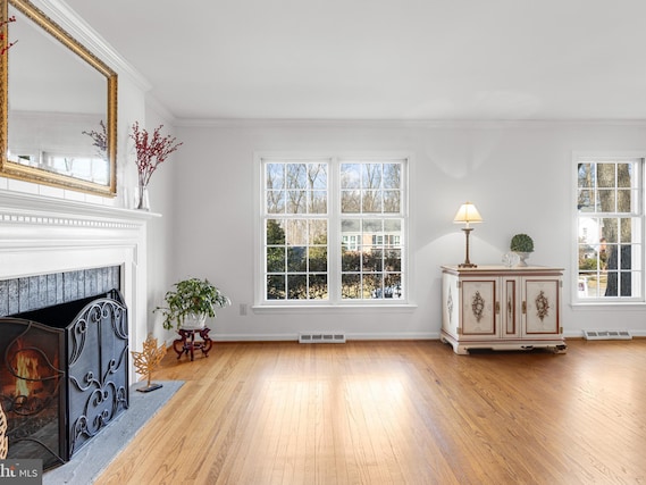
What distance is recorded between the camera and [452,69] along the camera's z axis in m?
3.70

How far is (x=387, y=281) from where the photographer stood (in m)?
5.40

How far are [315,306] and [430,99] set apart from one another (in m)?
2.51

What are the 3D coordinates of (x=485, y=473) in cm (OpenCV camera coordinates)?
(81, 114, 230)

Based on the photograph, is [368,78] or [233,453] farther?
[368,78]

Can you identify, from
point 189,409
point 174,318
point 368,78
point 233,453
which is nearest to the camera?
point 233,453

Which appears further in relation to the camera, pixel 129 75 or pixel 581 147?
pixel 581 147

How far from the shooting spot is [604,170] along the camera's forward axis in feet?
17.9

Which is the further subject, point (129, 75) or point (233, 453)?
point (129, 75)

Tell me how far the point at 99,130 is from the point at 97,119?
7cm

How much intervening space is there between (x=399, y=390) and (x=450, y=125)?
3.12 meters

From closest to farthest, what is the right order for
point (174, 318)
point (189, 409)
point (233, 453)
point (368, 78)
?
1. point (233, 453)
2. point (189, 409)
3. point (368, 78)
4. point (174, 318)

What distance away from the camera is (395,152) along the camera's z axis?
527 cm

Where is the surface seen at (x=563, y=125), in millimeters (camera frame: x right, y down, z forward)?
(2769, -1345, 5320)

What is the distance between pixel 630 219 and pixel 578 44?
10.2 ft

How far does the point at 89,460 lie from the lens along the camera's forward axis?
241 centimetres

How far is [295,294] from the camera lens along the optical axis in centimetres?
536

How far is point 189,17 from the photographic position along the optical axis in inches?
111

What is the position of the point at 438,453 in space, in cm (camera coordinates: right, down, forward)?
(63, 115, 251)

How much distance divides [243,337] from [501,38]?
12.6 feet

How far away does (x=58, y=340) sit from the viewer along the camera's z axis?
7.80 ft

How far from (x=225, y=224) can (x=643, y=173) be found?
4909 millimetres

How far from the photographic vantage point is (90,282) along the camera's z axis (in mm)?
3072
